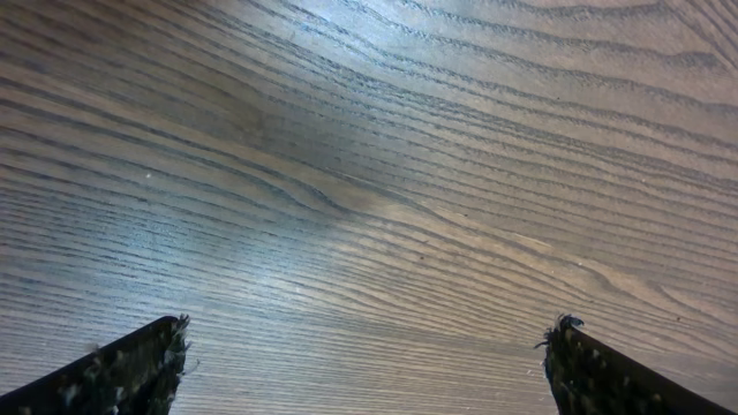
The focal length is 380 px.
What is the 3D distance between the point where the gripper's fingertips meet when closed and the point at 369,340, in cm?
11.8

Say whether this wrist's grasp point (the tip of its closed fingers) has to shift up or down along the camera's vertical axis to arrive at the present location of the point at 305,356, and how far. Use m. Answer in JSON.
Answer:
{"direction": "down", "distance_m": 0.046}

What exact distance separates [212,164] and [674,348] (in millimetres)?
388

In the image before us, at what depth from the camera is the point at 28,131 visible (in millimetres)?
119

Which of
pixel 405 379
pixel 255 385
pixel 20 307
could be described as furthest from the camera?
pixel 405 379

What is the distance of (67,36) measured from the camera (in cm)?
11.1

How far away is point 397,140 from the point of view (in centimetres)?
15.6

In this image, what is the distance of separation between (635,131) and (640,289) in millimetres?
129

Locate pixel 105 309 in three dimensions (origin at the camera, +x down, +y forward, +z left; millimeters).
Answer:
(42, 155, 111)

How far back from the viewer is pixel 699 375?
0.355 meters

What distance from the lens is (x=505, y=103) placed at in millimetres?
161

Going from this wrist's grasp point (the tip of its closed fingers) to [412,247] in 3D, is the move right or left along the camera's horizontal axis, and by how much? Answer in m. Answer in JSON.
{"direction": "right", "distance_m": 0.022}

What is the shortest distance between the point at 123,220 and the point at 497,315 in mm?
201

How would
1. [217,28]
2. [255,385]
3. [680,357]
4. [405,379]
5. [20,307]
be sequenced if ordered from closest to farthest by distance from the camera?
[217,28], [20,307], [255,385], [405,379], [680,357]

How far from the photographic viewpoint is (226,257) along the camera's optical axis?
0.523 feet

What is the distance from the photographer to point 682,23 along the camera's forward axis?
16.7cm

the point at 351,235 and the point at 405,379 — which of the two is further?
the point at 405,379

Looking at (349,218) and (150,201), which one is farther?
(349,218)

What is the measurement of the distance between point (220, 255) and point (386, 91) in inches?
3.79

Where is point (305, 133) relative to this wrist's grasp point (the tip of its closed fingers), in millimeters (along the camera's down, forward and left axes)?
(-63, 49, 24)

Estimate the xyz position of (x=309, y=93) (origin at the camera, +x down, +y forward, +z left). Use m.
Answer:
(-0.042, 0.138, 0.022)

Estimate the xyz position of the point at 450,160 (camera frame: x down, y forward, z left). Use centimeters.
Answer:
(-2.1, 16.7, -3.6)

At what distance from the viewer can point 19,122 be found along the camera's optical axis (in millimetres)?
117

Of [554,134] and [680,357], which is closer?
[554,134]

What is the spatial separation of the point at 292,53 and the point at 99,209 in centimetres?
9.0

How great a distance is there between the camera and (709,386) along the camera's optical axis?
1.233 ft

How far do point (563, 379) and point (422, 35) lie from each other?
119 millimetres
